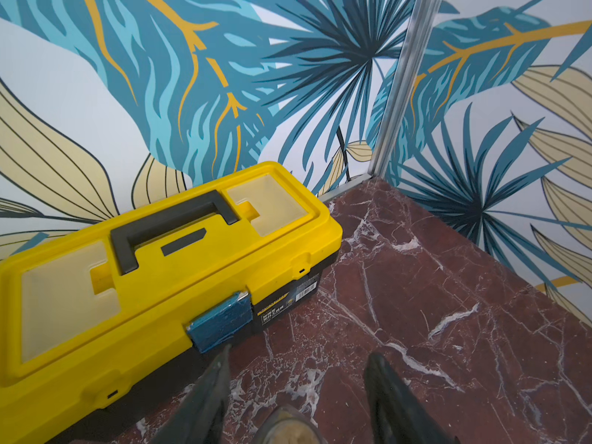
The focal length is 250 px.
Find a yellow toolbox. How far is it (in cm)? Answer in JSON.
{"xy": [198, 265], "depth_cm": 25.6}
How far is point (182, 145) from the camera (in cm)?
36.6
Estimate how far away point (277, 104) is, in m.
0.43
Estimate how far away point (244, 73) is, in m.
0.36
